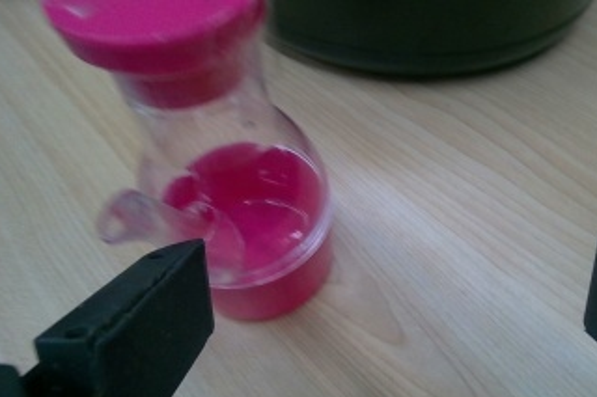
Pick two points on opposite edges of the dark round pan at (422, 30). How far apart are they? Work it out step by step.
Physical size: about 17.0 cm
Edge pixels: (275, 39), (558, 39)
Size in pixels = 558 - 275 = 283 px
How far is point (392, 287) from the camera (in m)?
0.174
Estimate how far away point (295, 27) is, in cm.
22.7
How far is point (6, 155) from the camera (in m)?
0.208
